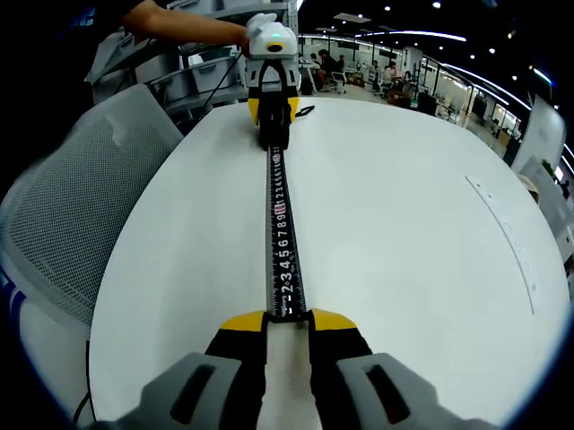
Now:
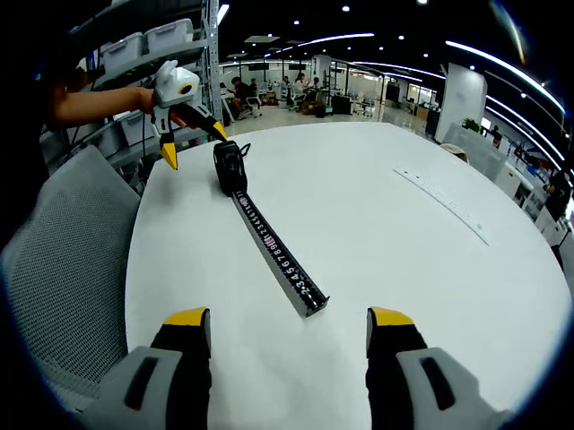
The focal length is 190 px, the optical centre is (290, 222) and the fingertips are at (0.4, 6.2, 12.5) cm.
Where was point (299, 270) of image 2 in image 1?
[293, 258]
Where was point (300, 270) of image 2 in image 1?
[295, 257]
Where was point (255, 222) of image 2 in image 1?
[276, 183]
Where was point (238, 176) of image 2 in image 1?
[278, 127]
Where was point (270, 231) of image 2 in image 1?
[286, 197]
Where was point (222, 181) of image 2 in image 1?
[262, 131]
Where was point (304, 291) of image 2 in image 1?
[285, 288]
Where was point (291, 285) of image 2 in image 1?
[274, 274]
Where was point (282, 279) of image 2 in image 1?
[269, 261]
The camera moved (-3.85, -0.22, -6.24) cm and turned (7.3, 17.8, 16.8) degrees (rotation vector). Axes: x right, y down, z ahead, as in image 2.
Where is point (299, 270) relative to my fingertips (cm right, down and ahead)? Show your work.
In image 1: (293, 258)
Lens distortion: small
Without the rotation = (293, 258) rotated by (-7.3, -17.8, -16.8) degrees = (247, 292)
Disparity in x = 247 - 299 = -52 px
Pixels from centre = 247 - 290 = -43 px
Depth = (focal length · move right - pixels from centre · move ahead) / disparity = (190 · (-3.85) - (-43) · (-6.24)) / (-52) = (-731.5 - 268.32) / (-52) = -999.82 / (-52) = 19.2 cm
Right of the camera = (x - centre x) · depth / focal length = (299 - 290) · 19.2 / 190 = 0.9 cm
Down from the camera = (y - centre y) · depth / focal length = (270 - 222) · 19.2 / 190 = 4.9 cm
Offset = (right, down, depth) - fingertips = (0.9, 4.9, 19.2) - (0.4, 6.2, 12.5) = (0.5, -1.3, 6.7) cm
Between the fingers? no
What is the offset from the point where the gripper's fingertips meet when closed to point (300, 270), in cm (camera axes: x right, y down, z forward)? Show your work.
In image 1: (295, 257)
Lens distortion: small
Without the rotation = (295, 257) rotated by (-7.3, -17.8, -16.8) degrees = (249, 290)
Disparity in x = 249 - 300 = -51 px
Pixels from centre = 249 - 290 = -41 px
Depth = (focal length · move right - pixels from centre · move ahead) / disparity = (190 · (-3.85) - (-41) · (-6.24)) / (-51) = (-731.5 - 255.84) / (-51) = -987.34 / (-51) = 19.4 cm
Right of the camera = (x - centre x) · depth / focal length = (300 - 290) · 19.4 / 190 = 1.0 cm
Down from the camera = (y - centre y) · depth / focal length = (270 - 222) · 19.4 / 190 = 4.9 cm
Offset = (right, down, depth) - fingertips = (1.0, 4.9, 19.4) - (0.4, 6.2, 12.5) = (0.6, -1.3, 6.9) cm
Between the fingers? no
